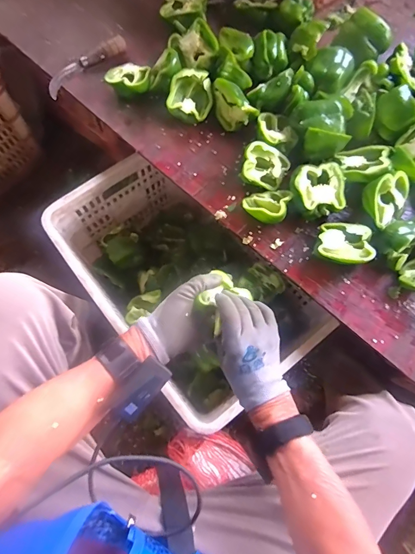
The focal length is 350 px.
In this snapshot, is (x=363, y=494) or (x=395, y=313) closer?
(x=363, y=494)

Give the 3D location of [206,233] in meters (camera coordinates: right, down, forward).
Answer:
(-0.003, -0.110, 0.866)

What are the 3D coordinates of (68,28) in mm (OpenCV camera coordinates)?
(-312, -559, 768)

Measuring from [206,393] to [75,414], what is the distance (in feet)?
1.612

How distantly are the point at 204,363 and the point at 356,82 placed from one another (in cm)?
63.1

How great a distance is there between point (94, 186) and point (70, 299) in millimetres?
242

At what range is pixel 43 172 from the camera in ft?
3.676

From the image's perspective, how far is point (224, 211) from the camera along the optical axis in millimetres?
621

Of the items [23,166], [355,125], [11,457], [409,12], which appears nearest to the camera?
[11,457]

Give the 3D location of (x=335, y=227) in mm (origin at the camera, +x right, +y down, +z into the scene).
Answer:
(215, -83, 592)

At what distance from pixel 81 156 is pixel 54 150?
0.314 ft

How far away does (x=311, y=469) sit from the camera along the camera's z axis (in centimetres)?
39.3

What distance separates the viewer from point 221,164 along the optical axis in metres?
0.652

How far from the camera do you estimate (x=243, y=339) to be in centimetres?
42.1

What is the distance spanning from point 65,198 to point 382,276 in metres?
0.616

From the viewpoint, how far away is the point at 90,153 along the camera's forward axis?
1089mm

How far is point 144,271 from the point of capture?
831 mm

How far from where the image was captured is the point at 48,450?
359 millimetres

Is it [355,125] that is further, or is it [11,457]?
[355,125]

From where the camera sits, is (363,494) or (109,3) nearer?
(363,494)

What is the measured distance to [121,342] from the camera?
41.8cm

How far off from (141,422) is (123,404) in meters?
0.542

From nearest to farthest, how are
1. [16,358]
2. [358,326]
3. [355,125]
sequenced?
[16,358], [358,326], [355,125]
